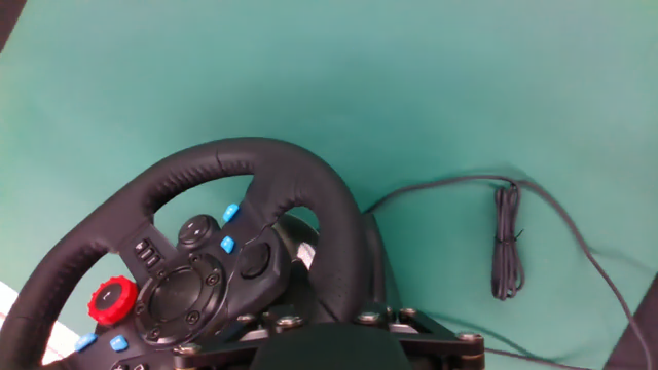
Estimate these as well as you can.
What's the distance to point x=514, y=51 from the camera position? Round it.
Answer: approximately 16 inches
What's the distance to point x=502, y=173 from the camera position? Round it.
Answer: approximately 17 inches
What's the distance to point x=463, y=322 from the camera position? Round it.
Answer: approximately 17 inches
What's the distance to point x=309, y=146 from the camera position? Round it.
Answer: approximately 18 inches
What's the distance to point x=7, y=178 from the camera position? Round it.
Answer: approximately 20 inches
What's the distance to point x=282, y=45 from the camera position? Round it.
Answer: approximately 18 inches
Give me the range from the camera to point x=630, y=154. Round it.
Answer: approximately 16 inches
